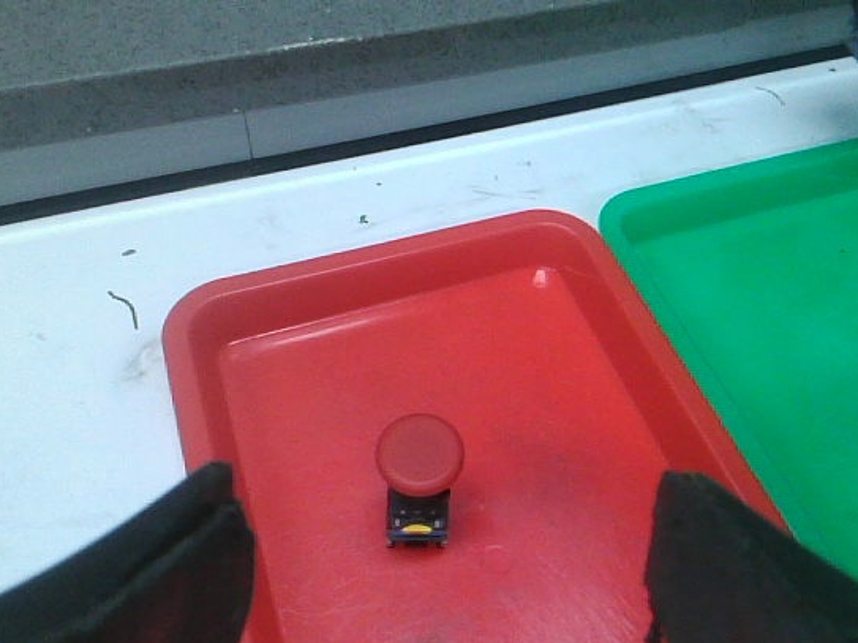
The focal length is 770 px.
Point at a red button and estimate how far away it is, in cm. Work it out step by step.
Pixel: (419, 451)
Edges: (376, 454), (463, 454)
Size in the image = 463 - 376 = 87 px
Physical size: about 3.7 cm
Distance from the camera = focal length * physical size / size in the image = 770 * 3.7 / 87 = 32.7 cm
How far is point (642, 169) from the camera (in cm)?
56.3
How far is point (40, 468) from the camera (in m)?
0.397
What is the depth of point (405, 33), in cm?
48.1
